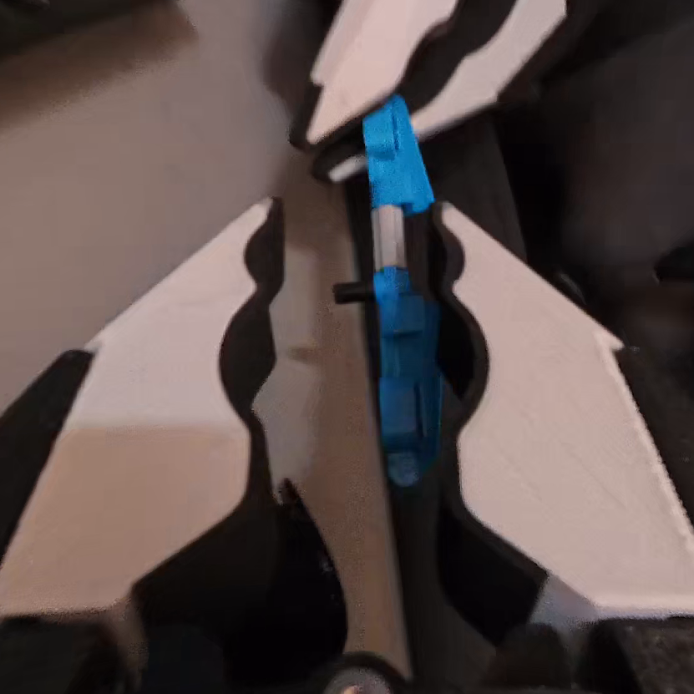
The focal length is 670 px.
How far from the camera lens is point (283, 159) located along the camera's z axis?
227 mm

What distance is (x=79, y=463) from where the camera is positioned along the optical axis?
79 mm

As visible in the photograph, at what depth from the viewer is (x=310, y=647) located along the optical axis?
18.1 cm

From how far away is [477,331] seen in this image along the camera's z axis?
0.098 m

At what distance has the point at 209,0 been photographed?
222 mm

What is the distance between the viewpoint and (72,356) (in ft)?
0.308

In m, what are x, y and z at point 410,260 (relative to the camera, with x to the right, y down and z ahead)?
(0.021, -0.030, 0.220)

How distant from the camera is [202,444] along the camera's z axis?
8.1cm

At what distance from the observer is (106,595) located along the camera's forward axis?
67 millimetres

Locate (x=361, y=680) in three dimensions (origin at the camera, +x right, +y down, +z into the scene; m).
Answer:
(0.001, 0.026, 0.058)

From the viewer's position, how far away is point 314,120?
158 millimetres

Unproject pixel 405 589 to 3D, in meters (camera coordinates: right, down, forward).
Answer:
(0.018, 0.070, 0.208)
